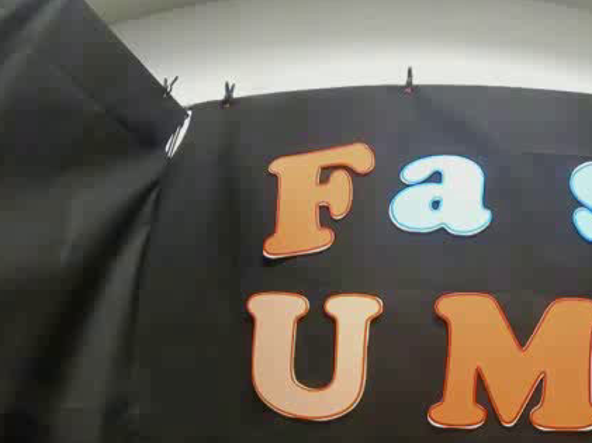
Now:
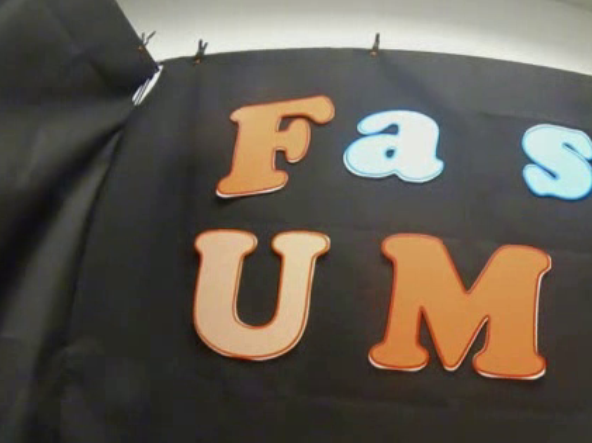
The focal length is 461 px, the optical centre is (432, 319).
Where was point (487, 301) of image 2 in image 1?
[542, 357]
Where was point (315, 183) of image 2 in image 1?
[362, 240]
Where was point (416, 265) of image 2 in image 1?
[471, 324]
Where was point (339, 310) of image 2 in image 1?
[396, 370]
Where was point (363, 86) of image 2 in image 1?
[402, 129]
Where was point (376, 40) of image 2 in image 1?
[408, 74]
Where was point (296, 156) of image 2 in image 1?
[340, 212]
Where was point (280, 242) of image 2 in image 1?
[333, 305]
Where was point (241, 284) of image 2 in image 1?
[297, 348]
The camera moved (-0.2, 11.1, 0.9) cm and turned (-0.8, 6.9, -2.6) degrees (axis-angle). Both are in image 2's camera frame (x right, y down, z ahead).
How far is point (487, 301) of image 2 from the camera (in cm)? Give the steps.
In image 1: (542, 357)
Lens distortion: too large to triangulate
Depth by eye ≈ 81.5 cm
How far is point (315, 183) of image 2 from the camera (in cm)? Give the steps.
In image 1: (362, 240)
Lens distortion: too large to triangulate
Depth by eye ≈ 87.3 cm
